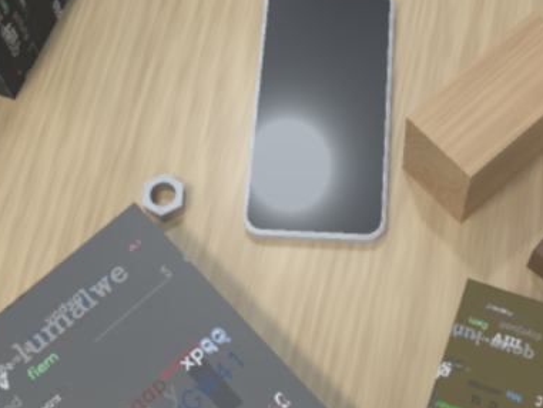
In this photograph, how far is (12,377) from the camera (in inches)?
18.61

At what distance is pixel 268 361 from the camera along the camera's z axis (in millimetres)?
467

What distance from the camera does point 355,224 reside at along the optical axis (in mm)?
517

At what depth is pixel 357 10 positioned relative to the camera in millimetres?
564

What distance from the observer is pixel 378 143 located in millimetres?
533

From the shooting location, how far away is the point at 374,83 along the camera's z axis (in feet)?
1.791

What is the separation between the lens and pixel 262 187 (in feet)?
1.733

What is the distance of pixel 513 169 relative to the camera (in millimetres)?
515
